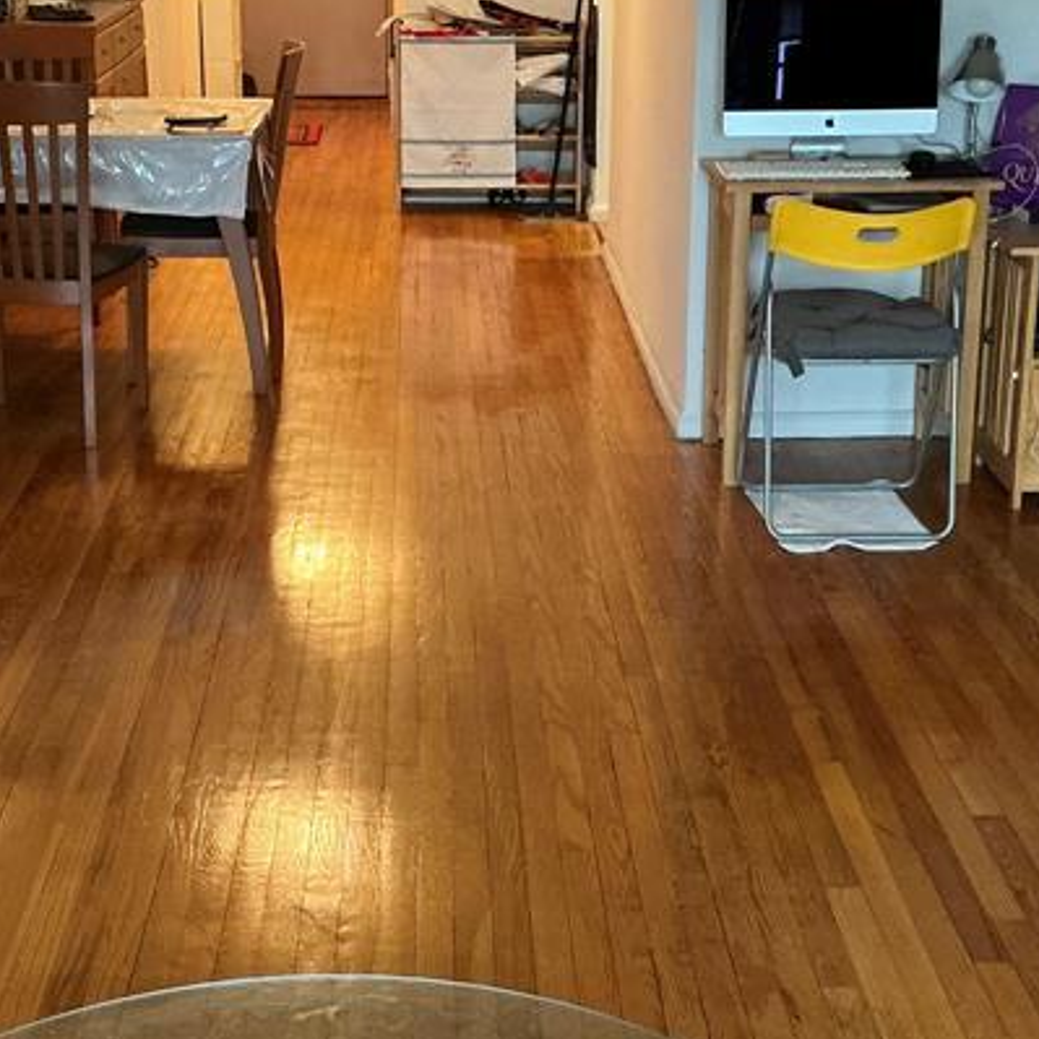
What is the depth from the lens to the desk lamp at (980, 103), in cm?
515.9
